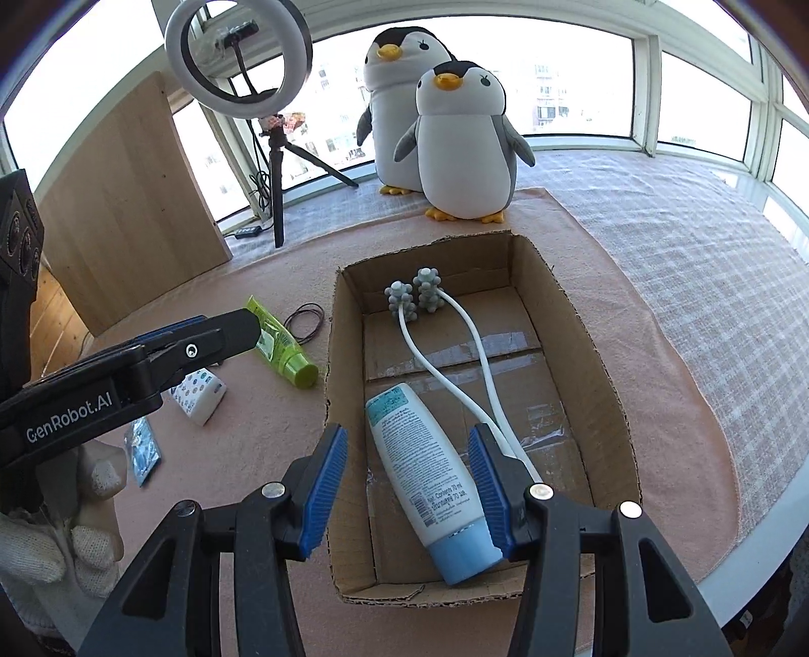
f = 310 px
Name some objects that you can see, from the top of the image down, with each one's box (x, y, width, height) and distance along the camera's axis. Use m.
1. penguin plush toy: [394, 61, 141, 162], 0.291 m
2. black tripod: [259, 115, 99, 133], 0.379 m
3. cardboard box: [326, 231, 315, 375], 0.223 m
4. green squeeze tube: [246, 296, 73, 93], 0.281 m
5. white patterned box: [169, 368, 58, 58], 0.272 m
6. white blue lotion bottle: [366, 384, 136, 201], 0.169 m

